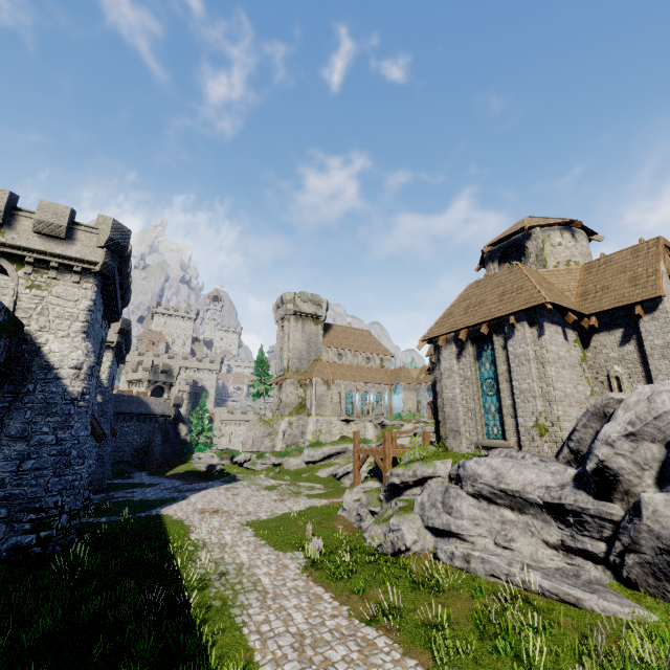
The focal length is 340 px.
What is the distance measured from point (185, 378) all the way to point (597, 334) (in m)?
79.2

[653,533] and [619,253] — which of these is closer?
[653,533]

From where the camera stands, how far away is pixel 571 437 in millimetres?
11586

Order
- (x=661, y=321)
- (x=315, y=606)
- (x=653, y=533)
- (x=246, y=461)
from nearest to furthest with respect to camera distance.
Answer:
(x=653, y=533) < (x=315, y=606) < (x=661, y=321) < (x=246, y=461)

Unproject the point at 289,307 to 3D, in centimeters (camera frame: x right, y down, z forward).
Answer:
(-751, -458, 5528)

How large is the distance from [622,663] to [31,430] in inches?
863

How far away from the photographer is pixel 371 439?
4712cm

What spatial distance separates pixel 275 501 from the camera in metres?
24.5

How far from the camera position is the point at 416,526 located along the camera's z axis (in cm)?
1296

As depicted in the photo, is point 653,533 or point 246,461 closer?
point 653,533

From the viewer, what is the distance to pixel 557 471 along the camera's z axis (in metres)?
11.1

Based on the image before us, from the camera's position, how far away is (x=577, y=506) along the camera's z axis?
959 centimetres

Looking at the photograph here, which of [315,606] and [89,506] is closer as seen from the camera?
[315,606]

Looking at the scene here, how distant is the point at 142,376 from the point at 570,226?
60364mm

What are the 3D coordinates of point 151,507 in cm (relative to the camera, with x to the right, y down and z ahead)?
(-1309, 1227, 2388)

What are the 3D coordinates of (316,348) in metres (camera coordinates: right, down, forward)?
(-3.08, 2.20, 56.38)

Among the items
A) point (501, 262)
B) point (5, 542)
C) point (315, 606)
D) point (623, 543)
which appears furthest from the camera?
point (501, 262)

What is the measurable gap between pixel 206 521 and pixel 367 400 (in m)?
38.7

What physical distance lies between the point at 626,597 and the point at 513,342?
8.61 meters

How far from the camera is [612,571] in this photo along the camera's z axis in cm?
921

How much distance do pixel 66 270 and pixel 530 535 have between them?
2423cm

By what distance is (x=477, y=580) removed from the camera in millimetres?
9922

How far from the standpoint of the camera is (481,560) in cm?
1063
